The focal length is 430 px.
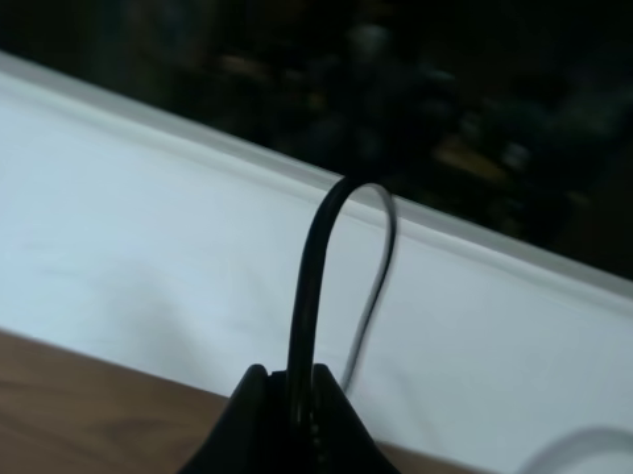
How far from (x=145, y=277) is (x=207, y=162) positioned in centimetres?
18.4

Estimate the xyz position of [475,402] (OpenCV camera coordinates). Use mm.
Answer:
(234, 245, 647)

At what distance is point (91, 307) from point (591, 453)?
2.609 feet

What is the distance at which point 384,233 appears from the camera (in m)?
0.515

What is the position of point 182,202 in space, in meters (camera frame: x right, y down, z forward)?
(-0.158, -0.041, 0.497)

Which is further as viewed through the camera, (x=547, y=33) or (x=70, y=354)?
(x=547, y=33)

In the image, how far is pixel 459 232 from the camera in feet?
1.742

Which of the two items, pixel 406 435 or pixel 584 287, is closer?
pixel 584 287

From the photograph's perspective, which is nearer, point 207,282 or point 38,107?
point 38,107

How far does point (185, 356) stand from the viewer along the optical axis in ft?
2.007

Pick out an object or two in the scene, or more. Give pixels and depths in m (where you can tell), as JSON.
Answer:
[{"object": "white wall", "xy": [62, 225], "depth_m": 0.512}, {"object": "black cable", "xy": [310, 275]}]

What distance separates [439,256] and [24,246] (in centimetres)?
52.6

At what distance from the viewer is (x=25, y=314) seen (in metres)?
0.579

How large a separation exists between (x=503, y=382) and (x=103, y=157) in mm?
610

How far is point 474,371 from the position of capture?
2.028ft

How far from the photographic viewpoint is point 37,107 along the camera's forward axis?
44.5cm

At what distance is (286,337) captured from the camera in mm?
593

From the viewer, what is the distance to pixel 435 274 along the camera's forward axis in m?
0.542
